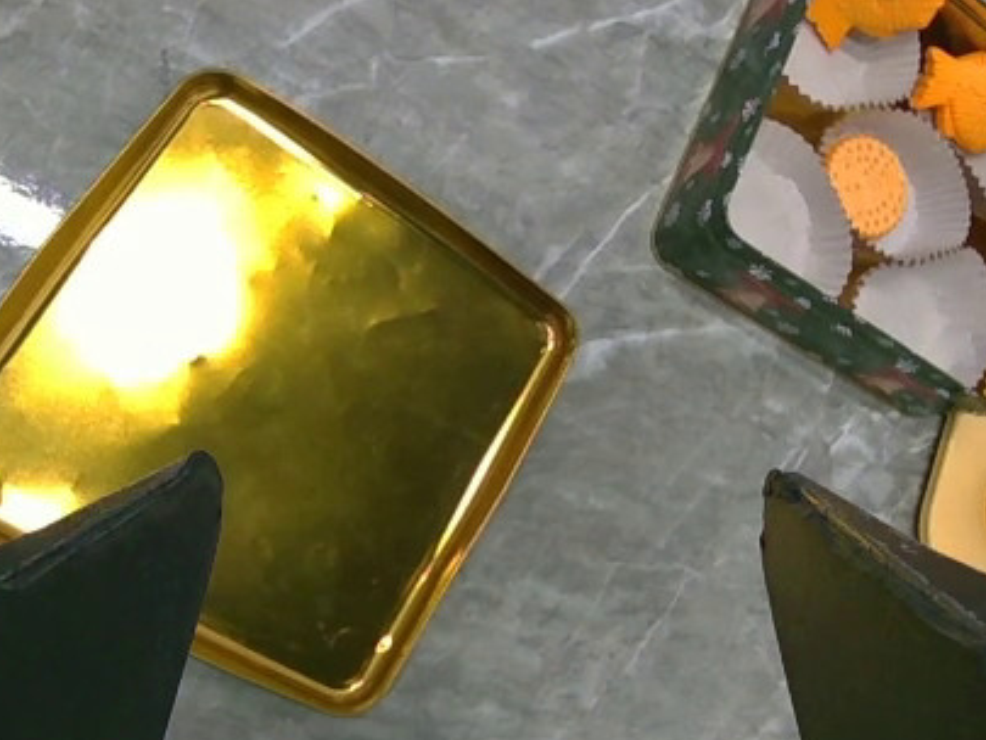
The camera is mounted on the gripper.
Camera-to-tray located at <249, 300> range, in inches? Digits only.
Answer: 13.5
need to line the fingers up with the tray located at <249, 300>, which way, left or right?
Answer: left
